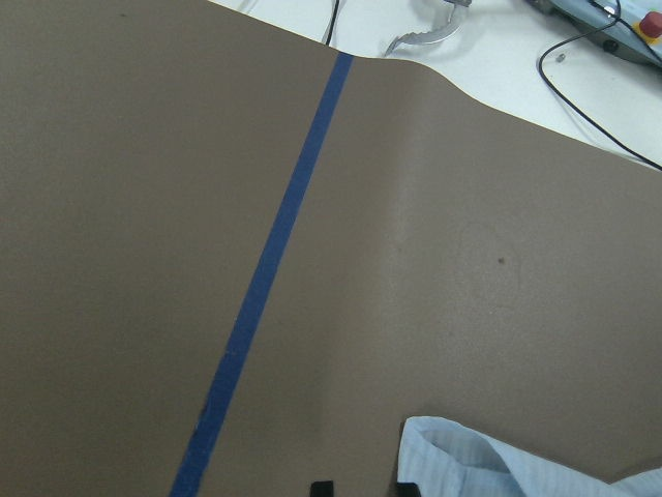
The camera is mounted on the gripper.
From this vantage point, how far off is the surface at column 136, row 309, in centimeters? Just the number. 21.3
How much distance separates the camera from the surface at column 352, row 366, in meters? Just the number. 0.223
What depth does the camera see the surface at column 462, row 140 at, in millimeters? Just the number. 307
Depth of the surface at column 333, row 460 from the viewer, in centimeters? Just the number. 20.3
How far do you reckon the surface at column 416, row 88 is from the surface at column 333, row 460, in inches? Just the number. 9.1
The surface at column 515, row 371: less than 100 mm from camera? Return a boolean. false
